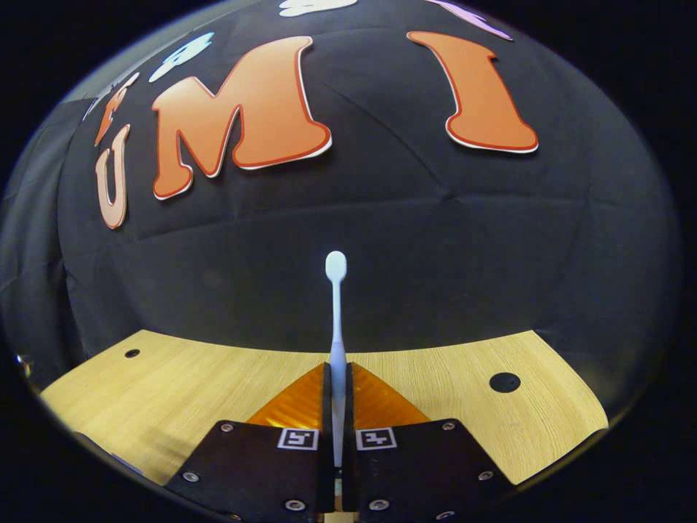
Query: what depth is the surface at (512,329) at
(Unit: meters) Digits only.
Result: 0.341
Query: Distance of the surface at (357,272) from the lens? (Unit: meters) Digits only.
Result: 0.324
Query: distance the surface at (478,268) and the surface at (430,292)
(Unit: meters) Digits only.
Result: 0.083
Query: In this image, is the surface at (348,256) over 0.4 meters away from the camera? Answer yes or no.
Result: no
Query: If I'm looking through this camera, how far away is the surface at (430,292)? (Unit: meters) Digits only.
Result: 0.325
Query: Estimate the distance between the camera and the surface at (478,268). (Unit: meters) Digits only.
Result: 0.301
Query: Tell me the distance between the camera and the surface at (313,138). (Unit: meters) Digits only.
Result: 0.255
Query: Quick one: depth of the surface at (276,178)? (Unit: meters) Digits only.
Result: 0.282
